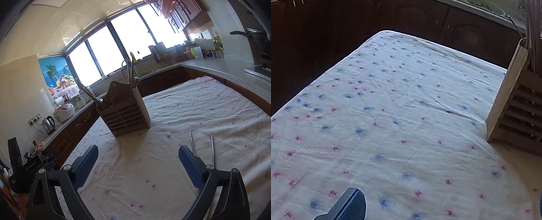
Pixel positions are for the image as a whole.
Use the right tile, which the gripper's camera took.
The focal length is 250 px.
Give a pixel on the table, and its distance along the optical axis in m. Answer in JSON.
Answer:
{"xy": [422, 141], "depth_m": 0.297}

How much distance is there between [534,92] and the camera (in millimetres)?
281

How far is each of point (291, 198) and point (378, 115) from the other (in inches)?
6.31

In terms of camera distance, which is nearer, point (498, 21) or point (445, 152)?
point (445, 152)

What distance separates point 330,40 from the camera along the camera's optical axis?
1546mm

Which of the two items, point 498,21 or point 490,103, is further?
point 498,21

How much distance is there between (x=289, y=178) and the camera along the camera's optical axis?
207 millimetres

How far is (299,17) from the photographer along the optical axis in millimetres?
1154

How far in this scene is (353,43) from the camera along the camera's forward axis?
1.518 metres

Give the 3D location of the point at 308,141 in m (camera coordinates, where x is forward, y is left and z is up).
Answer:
(0.252, 0.108, -0.032)

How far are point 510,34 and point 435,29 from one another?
42.6 centimetres

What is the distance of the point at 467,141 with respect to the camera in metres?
0.318

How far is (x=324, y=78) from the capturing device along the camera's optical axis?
0.365 metres

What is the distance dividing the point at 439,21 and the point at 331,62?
0.781m

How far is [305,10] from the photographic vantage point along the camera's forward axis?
1180mm

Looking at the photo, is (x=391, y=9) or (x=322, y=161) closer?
(x=322, y=161)

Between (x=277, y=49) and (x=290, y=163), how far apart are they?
1080 millimetres

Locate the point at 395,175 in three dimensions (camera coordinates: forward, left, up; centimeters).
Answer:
(24.4, 1.2, -6.6)
